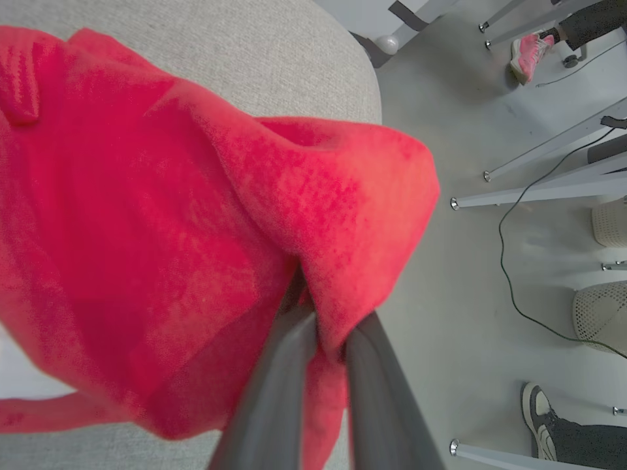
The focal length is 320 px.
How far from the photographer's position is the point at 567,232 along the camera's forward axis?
4.708ft

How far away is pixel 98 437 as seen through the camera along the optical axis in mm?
157

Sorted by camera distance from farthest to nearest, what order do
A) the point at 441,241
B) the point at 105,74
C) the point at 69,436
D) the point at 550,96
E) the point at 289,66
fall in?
the point at 550,96 > the point at 441,241 > the point at 289,66 > the point at 69,436 > the point at 105,74

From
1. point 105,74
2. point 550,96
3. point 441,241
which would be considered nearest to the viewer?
point 105,74

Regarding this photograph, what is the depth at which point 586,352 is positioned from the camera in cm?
139.2

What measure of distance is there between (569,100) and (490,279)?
1213 millimetres

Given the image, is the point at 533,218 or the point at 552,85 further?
the point at 552,85

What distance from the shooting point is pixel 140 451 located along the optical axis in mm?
167

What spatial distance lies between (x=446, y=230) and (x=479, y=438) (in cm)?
66.9

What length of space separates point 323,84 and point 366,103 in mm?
55

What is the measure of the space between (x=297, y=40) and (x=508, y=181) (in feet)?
4.085

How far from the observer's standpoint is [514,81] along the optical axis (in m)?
1.399

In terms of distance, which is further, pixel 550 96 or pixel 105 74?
pixel 550 96

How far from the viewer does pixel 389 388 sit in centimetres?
6.1

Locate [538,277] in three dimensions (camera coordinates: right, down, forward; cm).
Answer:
(91.7, 17.2, 129.6)

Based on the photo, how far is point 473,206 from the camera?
3.673ft

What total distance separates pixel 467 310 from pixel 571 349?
2.270ft

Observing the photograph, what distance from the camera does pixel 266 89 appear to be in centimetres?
23.7

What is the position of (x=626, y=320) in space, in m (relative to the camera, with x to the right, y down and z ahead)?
(1.254, 0.345, 1.241)

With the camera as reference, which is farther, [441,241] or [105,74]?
[441,241]

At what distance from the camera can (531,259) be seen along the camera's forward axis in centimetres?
128.8

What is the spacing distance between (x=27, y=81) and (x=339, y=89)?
8.79 inches

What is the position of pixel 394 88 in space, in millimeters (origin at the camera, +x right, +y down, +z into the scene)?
(256, -463, 1008)
